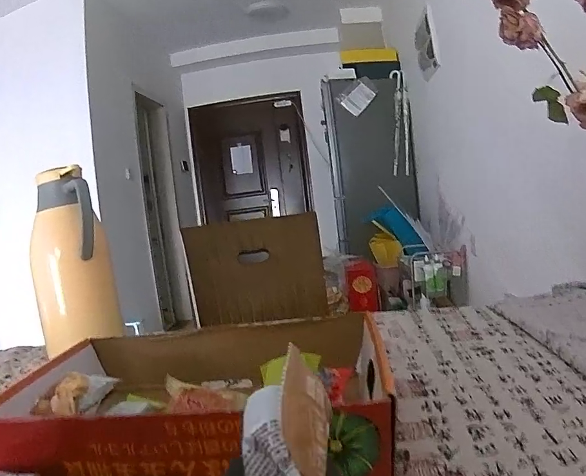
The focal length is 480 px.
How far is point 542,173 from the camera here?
1.235 meters

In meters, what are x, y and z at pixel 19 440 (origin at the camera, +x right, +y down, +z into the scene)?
(-0.208, 0.140, 0.293)

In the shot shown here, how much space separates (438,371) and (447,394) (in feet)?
0.200

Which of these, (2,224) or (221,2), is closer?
(2,224)

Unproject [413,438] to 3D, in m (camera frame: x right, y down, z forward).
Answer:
(0.098, 0.156, 0.348)

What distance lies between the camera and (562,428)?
32.7 centimetres

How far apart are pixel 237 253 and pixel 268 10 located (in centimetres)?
334.4

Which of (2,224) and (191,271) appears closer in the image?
(191,271)

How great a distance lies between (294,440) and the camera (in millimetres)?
103

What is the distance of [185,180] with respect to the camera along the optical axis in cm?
465.4

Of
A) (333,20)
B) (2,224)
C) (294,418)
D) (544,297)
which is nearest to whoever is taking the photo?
(294,418)

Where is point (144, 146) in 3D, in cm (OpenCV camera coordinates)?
(-124.5, -82.5, 395.2)

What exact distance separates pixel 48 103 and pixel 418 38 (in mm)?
2288

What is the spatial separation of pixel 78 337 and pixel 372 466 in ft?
1.861

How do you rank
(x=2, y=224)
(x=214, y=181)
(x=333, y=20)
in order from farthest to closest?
(x=214, y=181) → (x=333, y=20) → (x=2, y=224)

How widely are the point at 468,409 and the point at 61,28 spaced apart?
11.031ft

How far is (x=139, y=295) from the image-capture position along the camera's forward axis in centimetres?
335.2

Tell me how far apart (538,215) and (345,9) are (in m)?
3.142

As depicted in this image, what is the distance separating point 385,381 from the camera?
30.1 cm

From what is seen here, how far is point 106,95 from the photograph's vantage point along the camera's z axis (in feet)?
10.245

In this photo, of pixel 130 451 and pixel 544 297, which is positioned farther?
pixel 544 297

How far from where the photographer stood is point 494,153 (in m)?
1.618

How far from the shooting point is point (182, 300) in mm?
3772
